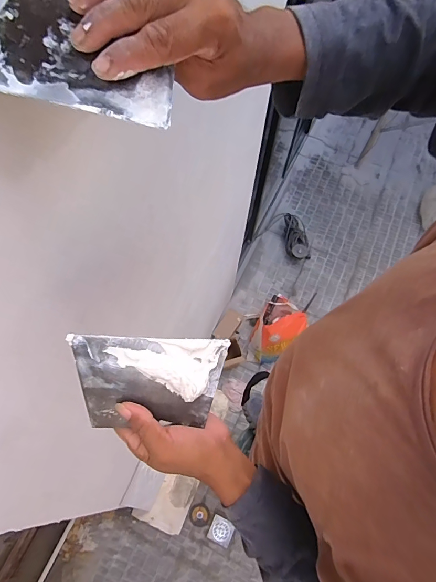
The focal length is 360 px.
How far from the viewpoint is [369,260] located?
8.564 ft

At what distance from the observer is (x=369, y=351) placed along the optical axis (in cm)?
28.6

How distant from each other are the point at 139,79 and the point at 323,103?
198mm

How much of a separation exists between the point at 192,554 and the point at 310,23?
1.95m

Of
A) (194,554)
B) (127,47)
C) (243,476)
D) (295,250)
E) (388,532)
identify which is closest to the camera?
(388,532)

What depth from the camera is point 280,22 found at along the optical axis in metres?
0.31

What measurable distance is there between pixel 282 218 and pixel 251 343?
112.0 cm

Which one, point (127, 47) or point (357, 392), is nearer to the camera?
point (127, 47)

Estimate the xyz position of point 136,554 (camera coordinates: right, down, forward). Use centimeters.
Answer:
(-39.2, 126.8, 161.5)

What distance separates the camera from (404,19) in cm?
32.7

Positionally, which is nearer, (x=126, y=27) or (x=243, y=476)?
(x=126, y=27)

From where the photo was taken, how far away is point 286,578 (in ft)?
1.07

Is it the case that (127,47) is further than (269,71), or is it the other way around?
(269,71)

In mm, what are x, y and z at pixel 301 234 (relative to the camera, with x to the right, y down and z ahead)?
(577, -381, 2542)

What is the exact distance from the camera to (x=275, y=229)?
8.872 ft

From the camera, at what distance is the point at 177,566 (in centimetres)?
157.3

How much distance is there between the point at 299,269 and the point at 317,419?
229.2cm

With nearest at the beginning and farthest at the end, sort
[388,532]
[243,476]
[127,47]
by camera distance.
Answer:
[388,532]
[127,47]
[243,476]

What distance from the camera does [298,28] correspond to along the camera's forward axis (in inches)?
12.40

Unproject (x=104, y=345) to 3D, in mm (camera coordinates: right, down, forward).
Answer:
(-108, 54, 332)

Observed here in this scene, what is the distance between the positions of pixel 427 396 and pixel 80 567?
2.01 metres

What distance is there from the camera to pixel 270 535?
1.097ft

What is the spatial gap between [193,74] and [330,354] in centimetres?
27.0
